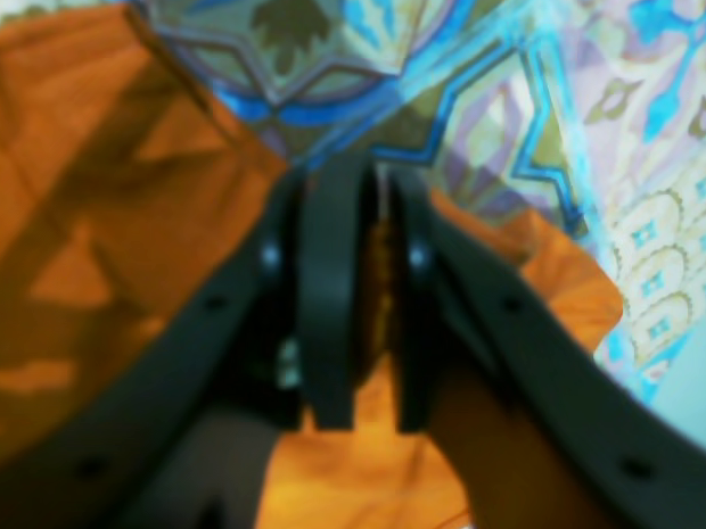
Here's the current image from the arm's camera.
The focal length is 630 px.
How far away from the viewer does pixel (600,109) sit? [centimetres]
18.3cm
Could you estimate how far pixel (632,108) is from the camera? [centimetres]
18.8cm
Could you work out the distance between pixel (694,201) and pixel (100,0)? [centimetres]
20.5cm
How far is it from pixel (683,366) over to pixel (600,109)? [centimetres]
16.0cm
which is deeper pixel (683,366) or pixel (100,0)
Pixel (683,366)
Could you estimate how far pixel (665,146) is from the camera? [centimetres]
20.3cm
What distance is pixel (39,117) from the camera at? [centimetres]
11.3cm
